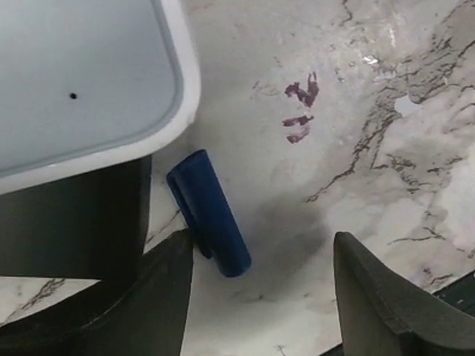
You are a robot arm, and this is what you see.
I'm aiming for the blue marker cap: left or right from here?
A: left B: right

A

